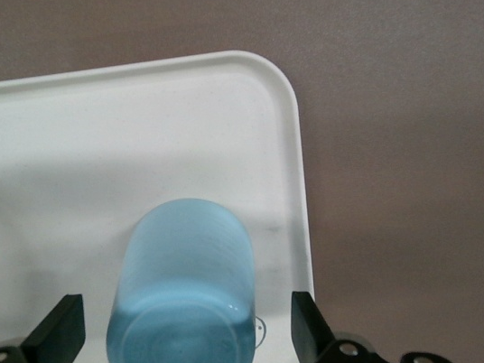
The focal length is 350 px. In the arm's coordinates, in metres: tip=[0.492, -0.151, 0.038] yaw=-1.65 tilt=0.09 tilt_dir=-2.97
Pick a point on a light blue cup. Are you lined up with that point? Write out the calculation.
Light blue cup: at (181, 294)
Where the gripper would land: (189, 299)
Gap right in the picture: about -0.001 m
Gap up in the picture: about 0.026 m
Picture right, in the arm's axes = (cos(yaw), sin(yaw)) = (cos(-1.65), sin(-1.65)) = (-0.079, -0.997)
Picture up, in the arm's axes = (-sin(yaw), cos(yaw)) = (0.997, -0.079)
Move = gap right * picture right + gap up * picture up = -0.001 * (-0.079, -0.997) + 0.026 * (0.997, -0.079) = (0.026, -0.001) m
Goal = tip + move = (0.492, -0.151) + (0.026, -0.001) = (0.518, -0.152) m
Length of the move = sqrt(0.026^2 + (-0.001)^2) = 0.026 m
Lined up (within 0.02 m)? 0.026 >= 0.02, so no
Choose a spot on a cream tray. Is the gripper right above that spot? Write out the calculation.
Cream tray: at (100, 127)
Where the gripper would land: (189, 299)
Gap right in the picture: about -0.049 m
Gap up in the picture: about 0.078 m
Picture right, in the arm's axes = (cos(yaw), sin(yaw)) = (cos(-1.65), sin(-1.65)) = (-0.079, -0.997)
Picture up, in the arm's axes = (-sin(yaw), cos(yaw)) = (0.997, -0.079)
Move = gap right * picture right + gap up * picture up = -0.049 * (-0.079, -0.997) + 0.078 * (0.997, -0.079) = (0.082, 0.043) m
Goal = tip + move = (0.492, -0.151) + (0.082, 0.043) = (0.574, -0.108) m
Length of the move = sqrt(0.082^2 + 0.043^2) = 0.093 m
Lined up (within 0.02 m)? 0.093 >= 0.02, so no
